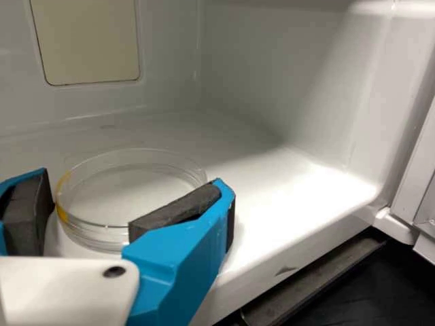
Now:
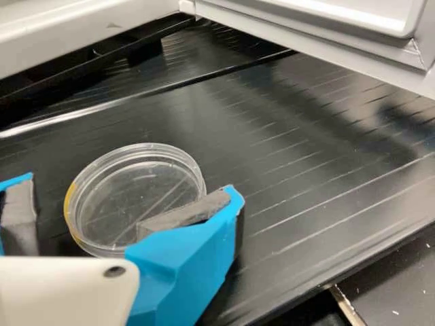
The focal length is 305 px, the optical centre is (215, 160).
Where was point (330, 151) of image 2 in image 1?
out of view
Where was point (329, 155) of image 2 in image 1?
out of view
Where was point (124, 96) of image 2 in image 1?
out of view
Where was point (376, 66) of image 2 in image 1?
out of view
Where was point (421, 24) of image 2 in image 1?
out of view
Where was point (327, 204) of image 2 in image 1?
out of view
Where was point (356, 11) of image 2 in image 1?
out of view
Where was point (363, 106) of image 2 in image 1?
out of view
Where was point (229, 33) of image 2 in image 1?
out of view
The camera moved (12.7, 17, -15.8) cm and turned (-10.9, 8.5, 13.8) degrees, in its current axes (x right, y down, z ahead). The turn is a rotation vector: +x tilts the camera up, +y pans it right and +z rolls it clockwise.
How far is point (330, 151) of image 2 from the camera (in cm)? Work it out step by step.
Same point in image 1: out of view, so can't triangulate
Depth by eye ≈ 23.5 cm
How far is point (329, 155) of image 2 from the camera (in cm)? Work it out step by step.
Same point in image 1: out of view, so can't triangulate
Depth by eye ≈ 23.2 cm
